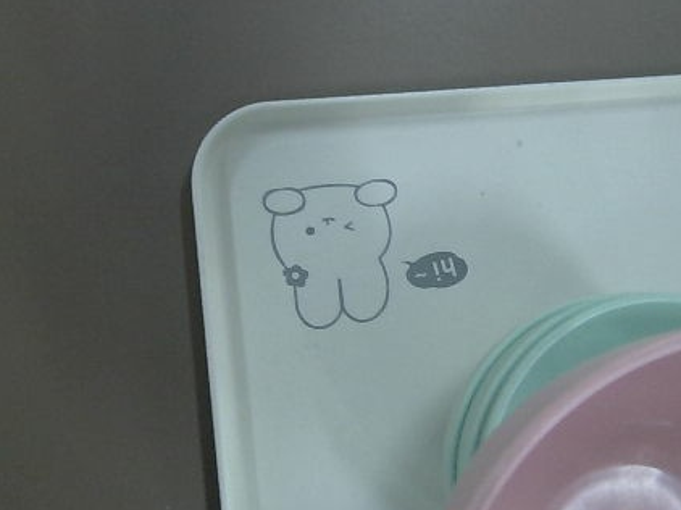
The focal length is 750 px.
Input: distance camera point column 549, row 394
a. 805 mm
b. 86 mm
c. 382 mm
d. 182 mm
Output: d.
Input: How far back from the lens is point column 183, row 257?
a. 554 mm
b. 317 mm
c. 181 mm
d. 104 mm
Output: b.
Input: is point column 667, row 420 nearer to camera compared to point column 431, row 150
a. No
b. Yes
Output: b.
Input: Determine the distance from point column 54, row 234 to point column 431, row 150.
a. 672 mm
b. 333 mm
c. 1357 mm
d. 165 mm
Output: d.
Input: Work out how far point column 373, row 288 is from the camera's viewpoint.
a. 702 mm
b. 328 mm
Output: b.
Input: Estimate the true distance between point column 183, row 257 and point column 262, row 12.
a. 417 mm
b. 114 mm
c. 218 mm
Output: b.
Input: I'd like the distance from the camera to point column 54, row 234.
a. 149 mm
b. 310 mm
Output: b.
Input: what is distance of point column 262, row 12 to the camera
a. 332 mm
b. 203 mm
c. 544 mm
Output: a.
